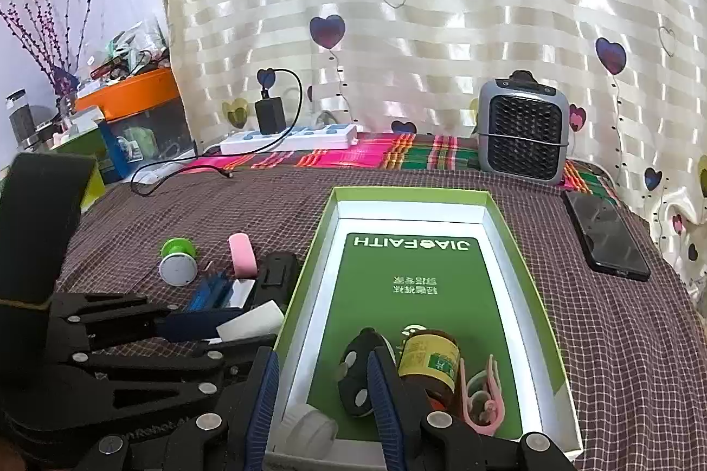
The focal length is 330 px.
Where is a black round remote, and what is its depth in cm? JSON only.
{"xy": [358, 376], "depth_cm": 16.4}
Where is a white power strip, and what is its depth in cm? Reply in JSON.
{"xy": [290, 137], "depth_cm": 54.6}
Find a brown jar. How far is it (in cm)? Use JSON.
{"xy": [431, 362], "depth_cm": 14.7}
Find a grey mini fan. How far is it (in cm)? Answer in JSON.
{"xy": [523, 132], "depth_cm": 31.9}
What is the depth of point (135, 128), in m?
0.589
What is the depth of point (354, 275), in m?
0.254
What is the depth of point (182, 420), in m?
0.105
